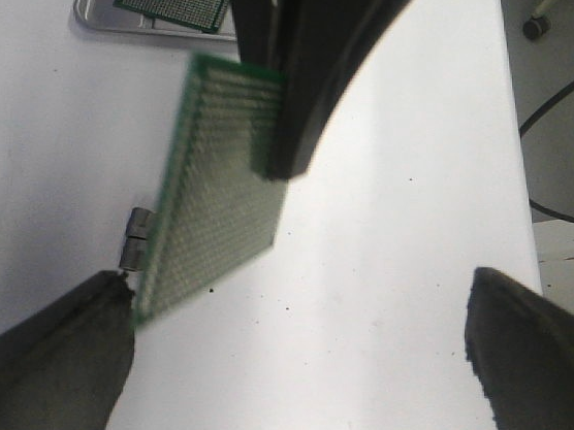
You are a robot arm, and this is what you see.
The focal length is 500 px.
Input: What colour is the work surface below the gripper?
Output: Light grey or white.
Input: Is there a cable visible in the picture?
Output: Yes, on the right.
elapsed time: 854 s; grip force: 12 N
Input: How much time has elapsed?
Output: 854 s
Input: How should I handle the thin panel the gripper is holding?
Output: Hold it gently by its edges and avoid bending it or pressing on its face.
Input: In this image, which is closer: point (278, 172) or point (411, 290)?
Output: point (278, 172)
